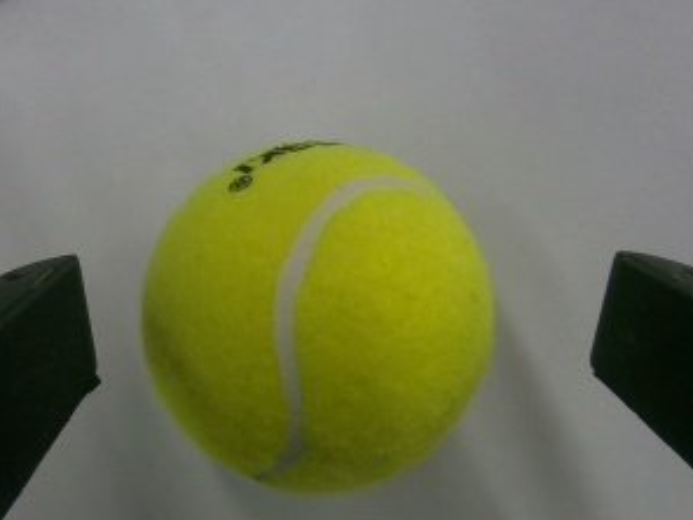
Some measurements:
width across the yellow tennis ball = 2.4 inches
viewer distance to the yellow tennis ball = 3.0 inches
